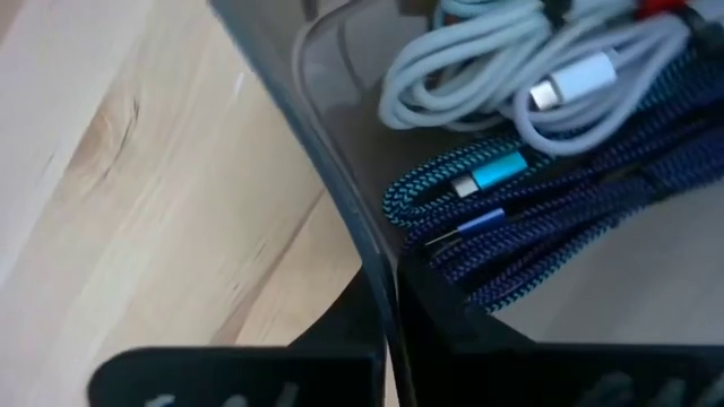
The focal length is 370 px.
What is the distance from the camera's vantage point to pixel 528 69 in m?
0.108

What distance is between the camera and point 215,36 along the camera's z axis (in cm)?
14.1

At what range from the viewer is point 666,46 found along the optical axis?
0.106 meters

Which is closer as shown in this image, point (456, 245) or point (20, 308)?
point (456, 245)

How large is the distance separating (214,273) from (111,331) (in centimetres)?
5.4

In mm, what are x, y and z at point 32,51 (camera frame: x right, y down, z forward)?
(-125, -59, 140)

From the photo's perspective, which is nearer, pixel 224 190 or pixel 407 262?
pixel 407 262

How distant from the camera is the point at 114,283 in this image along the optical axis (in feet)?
0.511

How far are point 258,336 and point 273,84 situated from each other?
108 millimetres

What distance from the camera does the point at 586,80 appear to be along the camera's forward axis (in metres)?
0.107

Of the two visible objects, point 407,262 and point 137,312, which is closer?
point 407,262

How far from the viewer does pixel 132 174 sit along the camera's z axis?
5.86 inches

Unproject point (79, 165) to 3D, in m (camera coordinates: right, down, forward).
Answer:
(-0.113, -0.016, 0.147)

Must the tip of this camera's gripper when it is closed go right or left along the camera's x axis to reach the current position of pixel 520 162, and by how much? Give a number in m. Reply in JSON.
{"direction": "right", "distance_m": 0.041}

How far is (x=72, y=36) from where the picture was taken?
13.9 centimetres

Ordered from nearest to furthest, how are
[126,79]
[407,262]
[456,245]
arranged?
[407,262] → [456,245] → [126,79]

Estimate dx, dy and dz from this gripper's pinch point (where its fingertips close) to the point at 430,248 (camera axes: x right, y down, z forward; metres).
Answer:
(0.013, -0.004, 0.012)

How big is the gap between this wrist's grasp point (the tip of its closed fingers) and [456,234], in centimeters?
2.5

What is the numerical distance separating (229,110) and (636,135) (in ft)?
0.469

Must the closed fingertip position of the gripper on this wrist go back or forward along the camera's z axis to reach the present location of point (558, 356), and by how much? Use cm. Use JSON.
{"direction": "back", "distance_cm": 7.3}

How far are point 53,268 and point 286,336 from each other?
10.3 cm

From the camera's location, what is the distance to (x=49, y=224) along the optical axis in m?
0.151

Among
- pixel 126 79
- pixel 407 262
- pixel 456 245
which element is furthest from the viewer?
pixel 126 79

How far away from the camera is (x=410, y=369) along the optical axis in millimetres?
89

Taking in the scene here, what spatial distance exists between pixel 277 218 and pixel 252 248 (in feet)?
0.055

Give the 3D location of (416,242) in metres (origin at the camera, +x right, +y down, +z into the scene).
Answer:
(0.019, 0.012, 0.122)

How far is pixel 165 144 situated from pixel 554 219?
146mm
